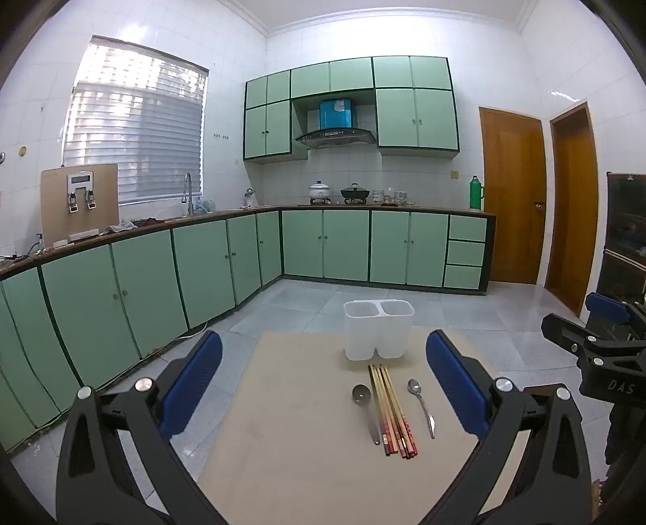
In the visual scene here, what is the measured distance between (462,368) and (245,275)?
82.48 inches

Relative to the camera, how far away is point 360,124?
98.13 inches

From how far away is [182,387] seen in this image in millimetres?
73

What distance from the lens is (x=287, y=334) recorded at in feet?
2.210

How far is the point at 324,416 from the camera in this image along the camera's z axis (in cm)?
38.8

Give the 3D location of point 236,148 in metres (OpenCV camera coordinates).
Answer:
(-0.992, -1.320, 2.476)

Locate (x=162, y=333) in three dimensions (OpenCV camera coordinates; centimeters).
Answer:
(-101.0, 42.7, 126.8)

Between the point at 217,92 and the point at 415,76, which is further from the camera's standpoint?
the point at 217,92

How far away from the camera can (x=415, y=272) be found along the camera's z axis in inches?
86.92

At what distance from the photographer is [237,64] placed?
2.132 m

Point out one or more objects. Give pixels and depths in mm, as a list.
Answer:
- dark-bowled spoon (365,411): 397 mm
- shiny metal spoon (422,406): 392 mm
- white two-compartment utensil holder (378,335): 516 mm
- tiled floor (303,303): 2112 mm
- beige table (291,444): 326 mm

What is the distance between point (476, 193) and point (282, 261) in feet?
6.994

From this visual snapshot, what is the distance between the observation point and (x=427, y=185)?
7.944 ft

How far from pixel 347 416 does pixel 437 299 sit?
1937mm

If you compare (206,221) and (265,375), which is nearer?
(265,375)

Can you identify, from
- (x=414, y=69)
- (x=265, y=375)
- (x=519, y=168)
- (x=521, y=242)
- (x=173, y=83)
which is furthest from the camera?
(x=521, y=242)

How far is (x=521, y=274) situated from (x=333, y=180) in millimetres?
2536

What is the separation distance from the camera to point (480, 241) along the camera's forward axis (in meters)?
1.901
